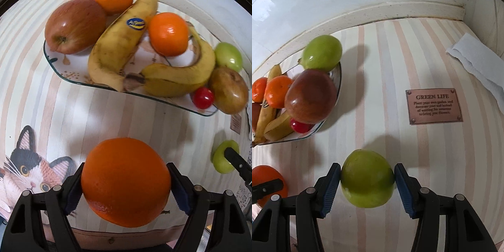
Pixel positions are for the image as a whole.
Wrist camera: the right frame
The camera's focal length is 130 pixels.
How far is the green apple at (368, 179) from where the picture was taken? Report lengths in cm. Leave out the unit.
10.2
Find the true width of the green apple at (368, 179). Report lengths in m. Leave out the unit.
0.051
